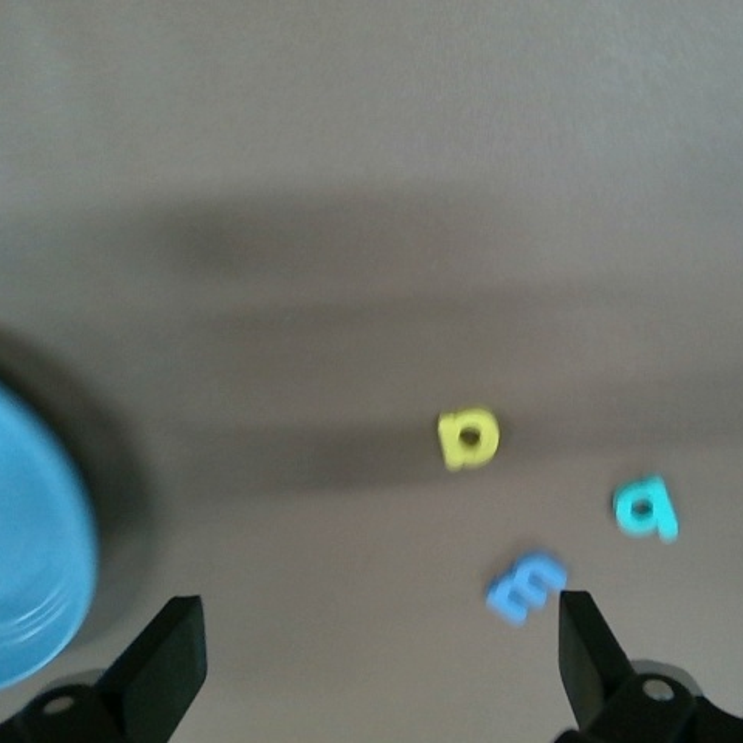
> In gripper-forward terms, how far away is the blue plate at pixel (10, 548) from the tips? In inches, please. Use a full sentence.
Along the gripper's pointing direction, the blue plate at pixel (10, 548) lies ahead of the fingertips by 4.9 inches.
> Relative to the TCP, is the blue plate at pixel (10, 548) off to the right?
no
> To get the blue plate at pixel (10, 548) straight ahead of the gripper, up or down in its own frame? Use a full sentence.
In the gripper's frame, the vertical direction toward the blue plate at pixel (10, 548) is down.
